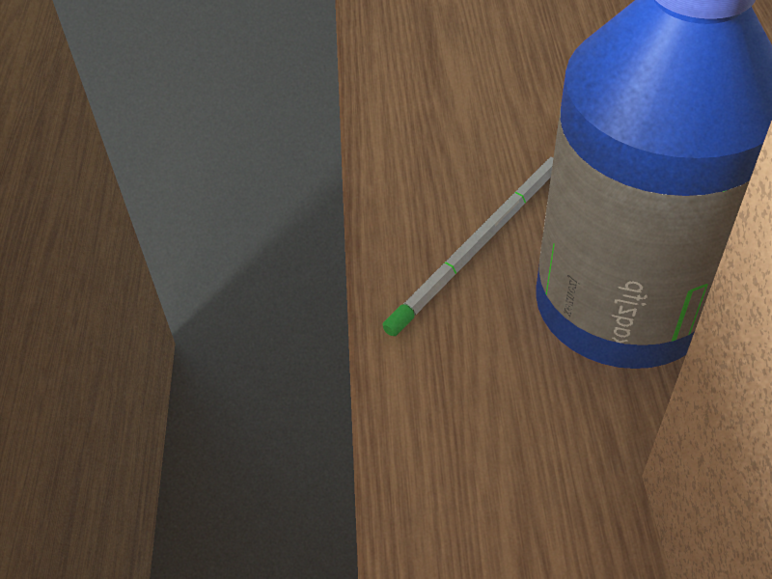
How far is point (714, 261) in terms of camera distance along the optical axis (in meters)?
0.304

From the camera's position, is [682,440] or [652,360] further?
[652,360]

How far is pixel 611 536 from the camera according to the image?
0.996ft

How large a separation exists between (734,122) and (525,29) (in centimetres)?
23.8

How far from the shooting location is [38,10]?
0.879 m

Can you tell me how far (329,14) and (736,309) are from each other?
176.3cm

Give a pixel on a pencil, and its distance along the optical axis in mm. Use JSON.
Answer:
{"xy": [466, 251], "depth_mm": 376}

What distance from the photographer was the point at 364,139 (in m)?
0.432

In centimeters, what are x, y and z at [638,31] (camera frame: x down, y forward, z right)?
(-7.4, 26.5, 7.2)

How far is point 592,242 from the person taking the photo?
1.001 ft

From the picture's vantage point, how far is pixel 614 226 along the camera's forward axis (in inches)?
11.57

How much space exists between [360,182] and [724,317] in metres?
0.213

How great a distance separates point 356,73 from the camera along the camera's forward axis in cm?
46.4

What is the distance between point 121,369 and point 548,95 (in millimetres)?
759

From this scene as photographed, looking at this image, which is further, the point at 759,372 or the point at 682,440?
the point at 682,440

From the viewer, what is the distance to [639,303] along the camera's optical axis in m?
0.316

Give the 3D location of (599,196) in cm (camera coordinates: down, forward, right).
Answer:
(-2.9, 29.0, 6.7)

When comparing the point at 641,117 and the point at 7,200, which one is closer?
the point at 641,117
